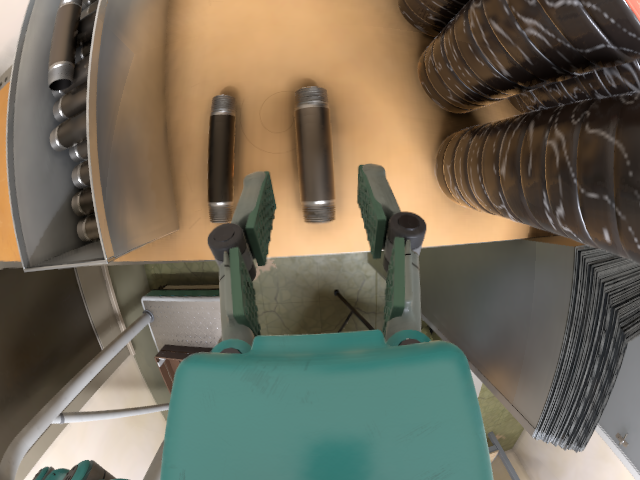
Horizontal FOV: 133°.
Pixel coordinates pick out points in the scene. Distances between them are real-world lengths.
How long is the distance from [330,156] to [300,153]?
0.022 m

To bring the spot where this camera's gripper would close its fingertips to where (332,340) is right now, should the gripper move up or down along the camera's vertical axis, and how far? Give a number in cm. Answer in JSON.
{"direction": "down", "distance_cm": 4.3}

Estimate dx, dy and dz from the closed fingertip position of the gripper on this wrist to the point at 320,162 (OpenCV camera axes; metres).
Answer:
(0.002, -0.035, 0.053)

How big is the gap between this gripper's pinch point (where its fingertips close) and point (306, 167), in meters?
0.065

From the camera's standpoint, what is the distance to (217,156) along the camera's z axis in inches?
7.54

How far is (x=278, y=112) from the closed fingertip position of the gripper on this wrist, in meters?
0.113

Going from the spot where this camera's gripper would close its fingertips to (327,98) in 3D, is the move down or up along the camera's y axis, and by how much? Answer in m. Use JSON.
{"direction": "up", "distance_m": 0.088}

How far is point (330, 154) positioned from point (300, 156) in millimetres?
22

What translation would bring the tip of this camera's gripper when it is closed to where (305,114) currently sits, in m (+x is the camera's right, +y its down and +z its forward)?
(-0.008, -0.070, 0.046)

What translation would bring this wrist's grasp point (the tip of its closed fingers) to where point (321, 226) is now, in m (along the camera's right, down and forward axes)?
(0.003, 0.008, 0.090)

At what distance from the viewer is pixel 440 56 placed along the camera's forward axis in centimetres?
14.7

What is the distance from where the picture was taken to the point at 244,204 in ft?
0.381

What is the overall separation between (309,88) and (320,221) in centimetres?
9.8

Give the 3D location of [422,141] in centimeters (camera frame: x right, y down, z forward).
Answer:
(8.5, -8.2, 20.8)

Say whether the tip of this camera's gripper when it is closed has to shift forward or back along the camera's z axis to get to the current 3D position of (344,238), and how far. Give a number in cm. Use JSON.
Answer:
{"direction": "forward", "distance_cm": 9.3}

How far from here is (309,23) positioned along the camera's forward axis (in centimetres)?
18.4

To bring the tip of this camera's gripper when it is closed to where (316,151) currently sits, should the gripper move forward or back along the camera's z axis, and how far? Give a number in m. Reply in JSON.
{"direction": "forward", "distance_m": 0.051}

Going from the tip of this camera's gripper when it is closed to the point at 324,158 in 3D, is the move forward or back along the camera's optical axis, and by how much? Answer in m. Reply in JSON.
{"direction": "forward", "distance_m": 0.054}

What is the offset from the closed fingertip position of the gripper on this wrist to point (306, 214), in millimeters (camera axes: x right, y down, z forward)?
(-8, 0, 67)

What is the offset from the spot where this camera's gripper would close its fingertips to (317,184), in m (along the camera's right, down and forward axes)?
(0.000, -0.020, 0.056)
